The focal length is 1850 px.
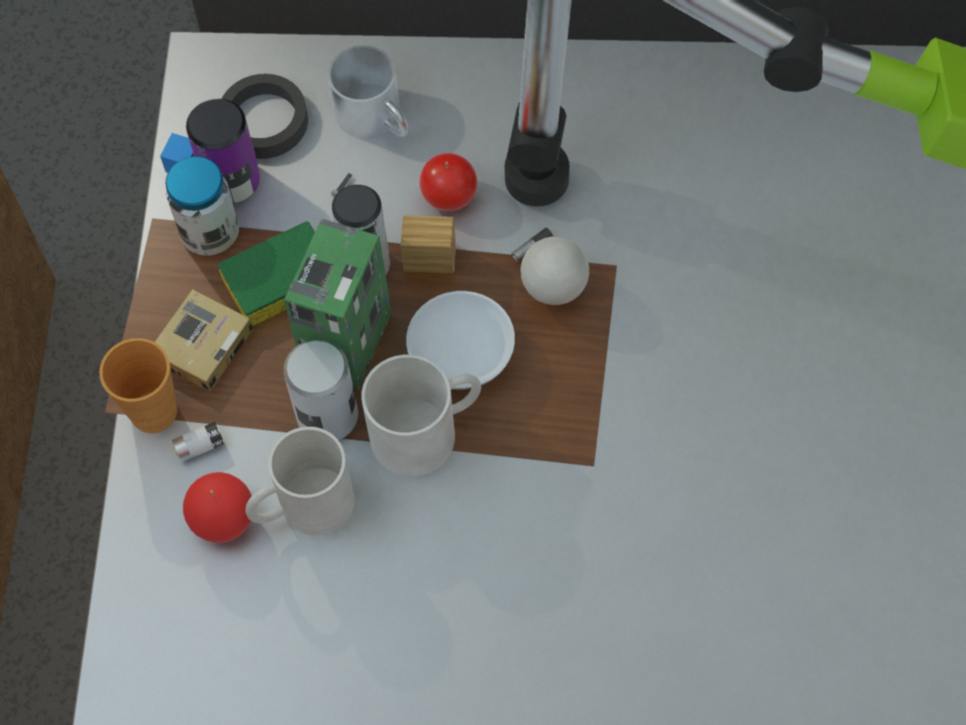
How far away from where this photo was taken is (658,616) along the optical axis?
188.5 centimetres

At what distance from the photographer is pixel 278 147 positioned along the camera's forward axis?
2.126 metres

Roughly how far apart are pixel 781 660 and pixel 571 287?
1.479 ft

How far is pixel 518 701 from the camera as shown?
185.0cm

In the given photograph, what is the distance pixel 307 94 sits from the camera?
2177 millimetres

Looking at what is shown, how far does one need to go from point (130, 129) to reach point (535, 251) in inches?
45.70

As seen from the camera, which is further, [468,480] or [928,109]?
[468,480]

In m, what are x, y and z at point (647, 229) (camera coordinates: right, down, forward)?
(0.185, -0.149, 2.084)

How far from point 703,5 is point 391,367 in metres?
0.487

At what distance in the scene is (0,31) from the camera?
3.039m

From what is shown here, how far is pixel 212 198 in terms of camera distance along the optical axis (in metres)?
1.989

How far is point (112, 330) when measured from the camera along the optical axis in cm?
279.0

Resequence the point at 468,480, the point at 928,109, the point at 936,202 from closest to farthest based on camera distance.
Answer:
the point at 928,109 < the point at 468,480 < the point at 936,202

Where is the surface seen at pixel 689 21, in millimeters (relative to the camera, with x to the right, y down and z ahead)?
(266, -439, 2386)

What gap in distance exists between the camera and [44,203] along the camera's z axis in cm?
289.2

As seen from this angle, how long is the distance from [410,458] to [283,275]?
0.268 m

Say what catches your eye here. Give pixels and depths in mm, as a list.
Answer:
- can (225, 144): 2007 mm
- jar (201, 205): 1989 mm

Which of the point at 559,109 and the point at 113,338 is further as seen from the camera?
the point at 113,338
